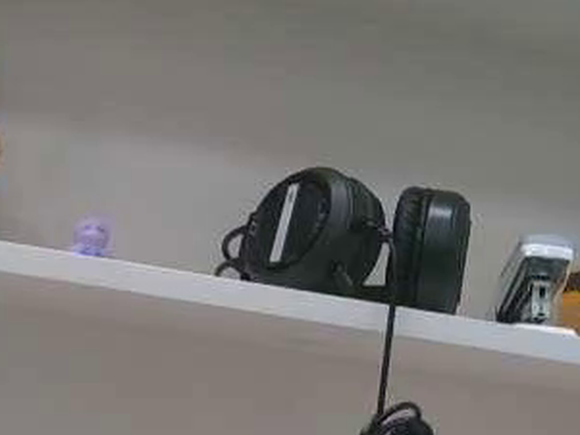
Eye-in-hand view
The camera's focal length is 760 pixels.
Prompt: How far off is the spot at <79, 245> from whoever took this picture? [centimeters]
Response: 52.7 centimeters

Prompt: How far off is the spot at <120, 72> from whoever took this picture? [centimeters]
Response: 72.2 centimeters

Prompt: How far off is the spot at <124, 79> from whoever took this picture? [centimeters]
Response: 72.1 centimeters

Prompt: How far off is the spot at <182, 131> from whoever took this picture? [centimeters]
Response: 72.7 centimeters

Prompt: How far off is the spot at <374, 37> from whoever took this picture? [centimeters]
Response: 80.0 centimeters

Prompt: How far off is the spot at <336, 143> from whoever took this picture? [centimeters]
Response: 76.6 centimeters

